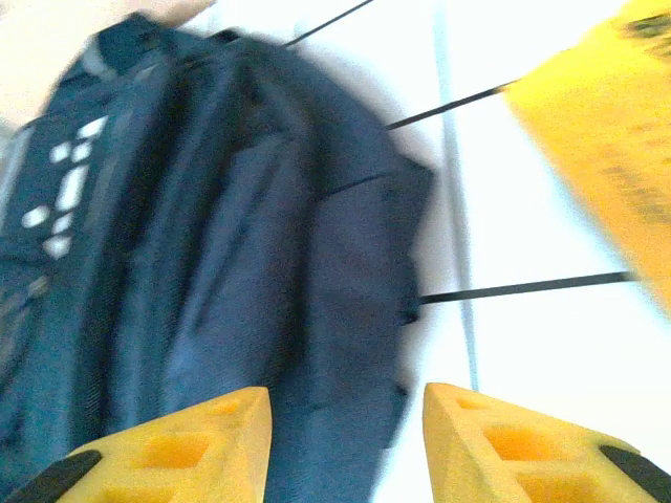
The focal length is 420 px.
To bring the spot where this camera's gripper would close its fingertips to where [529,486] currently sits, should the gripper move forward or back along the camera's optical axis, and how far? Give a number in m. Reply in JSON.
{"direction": "back", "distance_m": 0.036}

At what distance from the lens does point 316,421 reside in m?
0.146

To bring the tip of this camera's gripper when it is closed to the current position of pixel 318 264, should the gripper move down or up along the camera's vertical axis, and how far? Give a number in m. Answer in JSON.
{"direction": "up", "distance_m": 0.031}

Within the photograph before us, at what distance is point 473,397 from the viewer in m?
0.081

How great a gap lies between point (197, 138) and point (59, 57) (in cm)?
43.5

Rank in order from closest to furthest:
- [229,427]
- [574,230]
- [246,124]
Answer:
1. [229,427]
2. [574,230]
3. [246,124]

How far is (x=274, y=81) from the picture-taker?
0.217 metres

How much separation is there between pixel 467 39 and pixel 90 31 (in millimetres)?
430

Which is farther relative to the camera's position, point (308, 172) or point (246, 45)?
point (246, 45)

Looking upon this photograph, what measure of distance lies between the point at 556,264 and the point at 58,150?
0.387 meters

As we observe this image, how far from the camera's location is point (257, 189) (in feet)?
0.555

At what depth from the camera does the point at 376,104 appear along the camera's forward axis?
0.797ft

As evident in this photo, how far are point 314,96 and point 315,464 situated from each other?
0.581 ft

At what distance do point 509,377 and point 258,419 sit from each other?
123 mm

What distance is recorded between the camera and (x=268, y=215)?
0.542 ft

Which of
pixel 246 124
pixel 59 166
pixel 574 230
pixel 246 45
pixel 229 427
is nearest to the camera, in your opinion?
pixel 229 427

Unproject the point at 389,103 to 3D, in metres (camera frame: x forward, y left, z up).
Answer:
(0.238, -0.031, 0.088)

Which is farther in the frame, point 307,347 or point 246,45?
point 246,45

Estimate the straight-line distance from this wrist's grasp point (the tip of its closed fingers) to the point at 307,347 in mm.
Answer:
63

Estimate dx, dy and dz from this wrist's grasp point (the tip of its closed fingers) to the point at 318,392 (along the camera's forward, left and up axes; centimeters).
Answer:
(5.5, 0.8, -1.4)

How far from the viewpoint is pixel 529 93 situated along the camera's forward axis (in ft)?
0.591

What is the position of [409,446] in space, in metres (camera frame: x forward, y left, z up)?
(0.184, -0.033, -0.085)

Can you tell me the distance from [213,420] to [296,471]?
0.089 m

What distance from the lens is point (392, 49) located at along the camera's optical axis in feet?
0.810

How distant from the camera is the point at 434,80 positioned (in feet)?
0.738

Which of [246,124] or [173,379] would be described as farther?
[246,124]

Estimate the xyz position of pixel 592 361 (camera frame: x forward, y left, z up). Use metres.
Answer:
(0.155, -0.097, -0.040)
